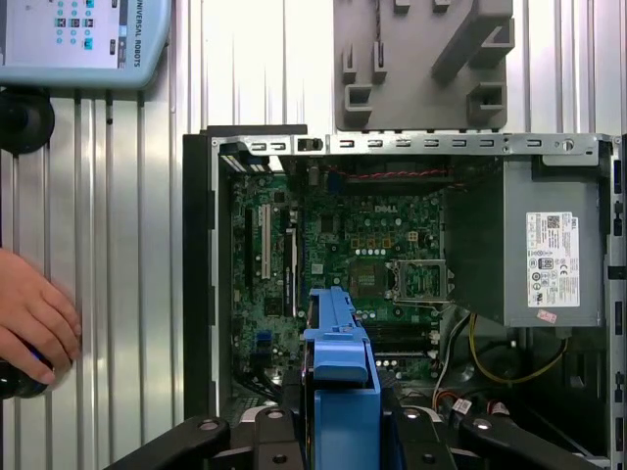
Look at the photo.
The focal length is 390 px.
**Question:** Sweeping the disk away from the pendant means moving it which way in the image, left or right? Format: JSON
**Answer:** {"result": "right"}

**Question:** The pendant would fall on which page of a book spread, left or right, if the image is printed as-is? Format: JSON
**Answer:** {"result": "left"}

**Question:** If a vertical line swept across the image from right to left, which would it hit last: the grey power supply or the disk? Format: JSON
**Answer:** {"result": "the disk"}

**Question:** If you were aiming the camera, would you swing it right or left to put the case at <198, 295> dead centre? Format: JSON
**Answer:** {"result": "left"}

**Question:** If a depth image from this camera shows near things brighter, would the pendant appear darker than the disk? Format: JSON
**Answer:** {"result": "yes"}

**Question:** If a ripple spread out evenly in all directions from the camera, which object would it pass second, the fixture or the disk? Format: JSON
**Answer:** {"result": "the fixture"}

